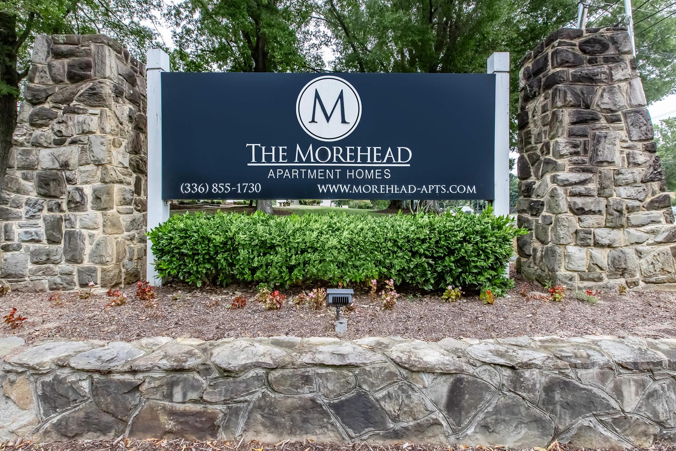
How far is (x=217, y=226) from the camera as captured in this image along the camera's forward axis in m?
3.15

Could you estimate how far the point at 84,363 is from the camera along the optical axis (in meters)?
1.75

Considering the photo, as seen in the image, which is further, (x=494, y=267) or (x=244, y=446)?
(x=494, y=267)

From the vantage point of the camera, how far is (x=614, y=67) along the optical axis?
3319 millimetres

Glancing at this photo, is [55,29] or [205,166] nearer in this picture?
[205,166]

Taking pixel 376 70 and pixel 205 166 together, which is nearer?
pixel 205 166

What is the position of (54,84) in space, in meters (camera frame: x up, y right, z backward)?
(1.36, -2.73, -3.23)

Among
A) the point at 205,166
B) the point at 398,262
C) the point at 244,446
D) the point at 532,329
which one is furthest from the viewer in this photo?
the point at 205,166

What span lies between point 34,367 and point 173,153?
2389 millimetres

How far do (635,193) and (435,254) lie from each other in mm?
2049

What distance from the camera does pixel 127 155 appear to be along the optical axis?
11.5 ft

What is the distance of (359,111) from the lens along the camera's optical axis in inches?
145

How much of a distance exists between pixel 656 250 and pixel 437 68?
9.27 metres

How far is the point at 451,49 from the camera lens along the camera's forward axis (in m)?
10.4

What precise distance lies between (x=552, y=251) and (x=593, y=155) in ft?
3.24

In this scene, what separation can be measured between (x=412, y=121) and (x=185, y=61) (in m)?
10.4

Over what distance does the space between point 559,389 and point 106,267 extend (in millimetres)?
3713

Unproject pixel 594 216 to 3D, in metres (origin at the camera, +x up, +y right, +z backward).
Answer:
(0.09, 2.44, -3.27)

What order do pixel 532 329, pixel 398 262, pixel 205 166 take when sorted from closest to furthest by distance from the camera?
pixel 532 329 < pixel 398 262 < pixel 205 166

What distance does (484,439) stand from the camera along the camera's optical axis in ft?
5.86

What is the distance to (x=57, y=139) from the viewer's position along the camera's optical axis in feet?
10.5

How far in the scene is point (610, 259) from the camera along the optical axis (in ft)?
10.8

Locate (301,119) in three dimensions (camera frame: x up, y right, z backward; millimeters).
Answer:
(1137, -396, -3650)
